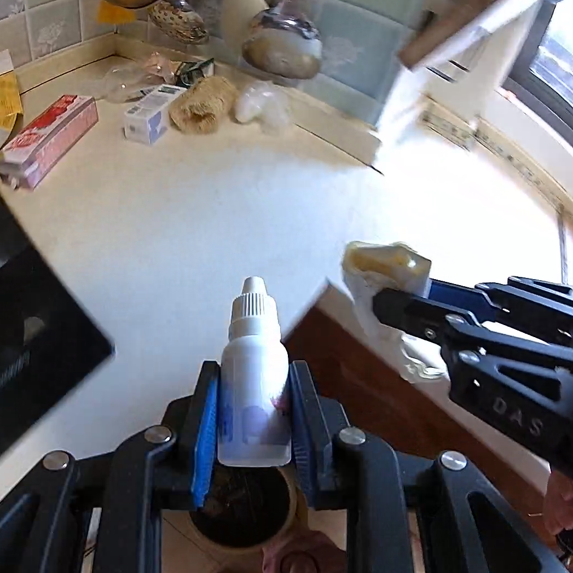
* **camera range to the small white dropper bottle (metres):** 0.112
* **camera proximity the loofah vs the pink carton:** pink carton
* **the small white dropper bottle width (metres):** 0.023
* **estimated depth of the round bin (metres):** 0.747
